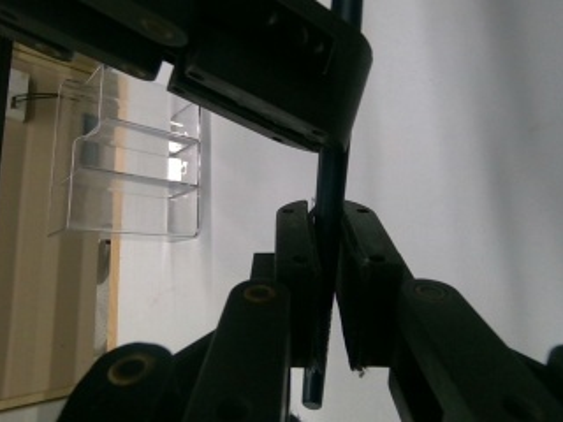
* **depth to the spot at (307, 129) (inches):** 3.2
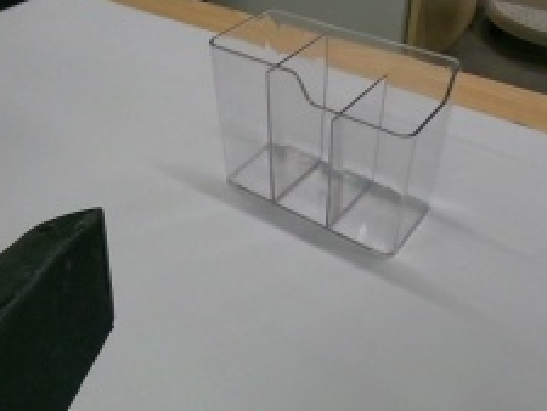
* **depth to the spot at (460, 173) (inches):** 14.2
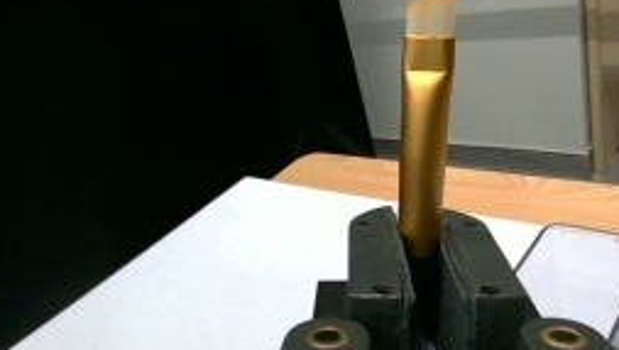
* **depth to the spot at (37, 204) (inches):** 46.6
